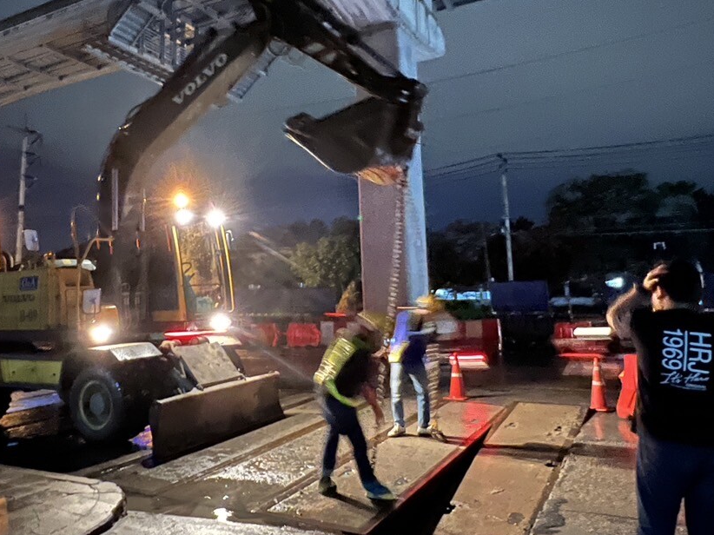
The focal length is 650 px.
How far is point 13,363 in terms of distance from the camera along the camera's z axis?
855cm

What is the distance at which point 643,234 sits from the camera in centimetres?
4431

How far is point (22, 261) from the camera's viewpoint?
912 cm

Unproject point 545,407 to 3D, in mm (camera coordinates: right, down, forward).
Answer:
(2561, 1903, 9541)

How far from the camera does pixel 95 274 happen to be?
27.8 feet

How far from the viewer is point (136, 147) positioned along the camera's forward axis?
821cm

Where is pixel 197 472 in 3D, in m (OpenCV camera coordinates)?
(-1.63, 2.04, 6.57)

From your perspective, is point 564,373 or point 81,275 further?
point 564,373

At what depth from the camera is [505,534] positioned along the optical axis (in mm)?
5026

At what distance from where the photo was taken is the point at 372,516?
5.33 meters

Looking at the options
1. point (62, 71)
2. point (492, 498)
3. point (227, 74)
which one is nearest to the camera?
point (492, 498)

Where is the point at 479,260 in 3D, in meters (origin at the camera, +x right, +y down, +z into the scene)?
(10.29, -0.85, 57.46)

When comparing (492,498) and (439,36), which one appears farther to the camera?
(439,36)

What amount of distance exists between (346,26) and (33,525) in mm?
6161

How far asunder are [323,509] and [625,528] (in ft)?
7.30

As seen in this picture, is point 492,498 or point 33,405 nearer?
point 492,498

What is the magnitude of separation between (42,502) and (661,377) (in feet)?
14.8

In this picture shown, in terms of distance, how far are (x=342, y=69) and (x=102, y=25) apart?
42.8ft

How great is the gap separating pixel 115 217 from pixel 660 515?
689cm

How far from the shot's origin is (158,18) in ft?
55.0

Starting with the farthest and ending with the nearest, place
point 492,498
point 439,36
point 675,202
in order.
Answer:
point 675,202, point 439,36, point 492,498

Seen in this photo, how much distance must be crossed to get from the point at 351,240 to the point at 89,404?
40.6 meters

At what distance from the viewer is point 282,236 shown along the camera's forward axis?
7510 cm
